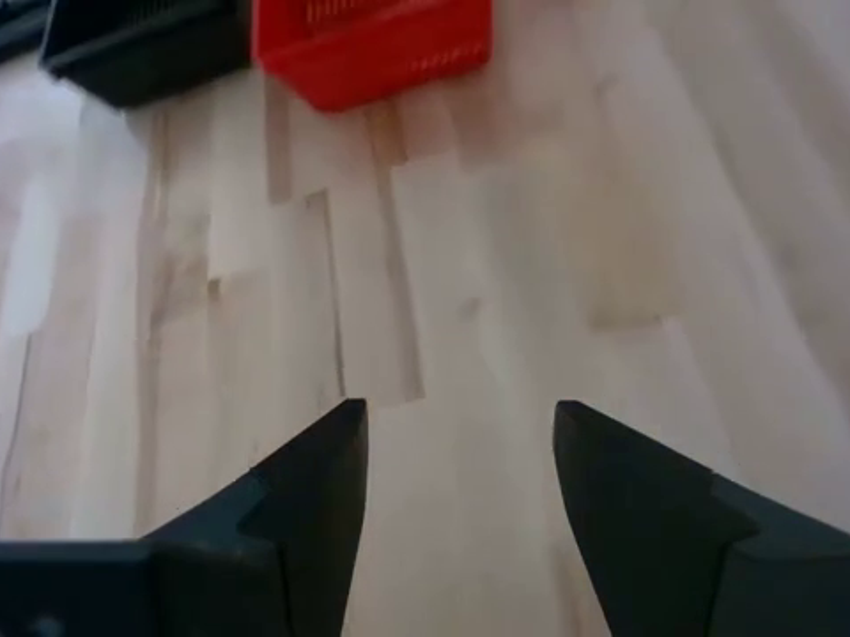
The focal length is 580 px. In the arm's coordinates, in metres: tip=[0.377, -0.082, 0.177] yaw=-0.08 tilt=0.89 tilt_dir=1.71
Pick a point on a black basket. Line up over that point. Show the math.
Black basket: at (135, 50)
Spot straight below the gripper: (536, 546)
Offset right in the image ≈ -0.247 m
Offset up in the image ≈ 0.341 m
Image right, in the arm's axes = (cos(yaw), sin(yaw)) = (cos(-0.08), sin(-0.08)) = (0.997, -0.080)
Image up, in the arm's axes = (-sin(yaw), cos(yaw)) = (0.080, 0.997)
Move = offset right * image right + offset up * image up = -0.247 * (0.997, -0.080) + 0.341 * (0.080, 0.997) = (-0.219, 0.360) m
New position = tip + move = (0.377, -0.082) + (-0.219, 0.360) = (0.158, 0.278) m
Distance to move = sqrt((-0.219)^2 + 0.360^2) = 0.421 m
Already lined up (within 0.02 m)? 0.421 >= 0.02, so no
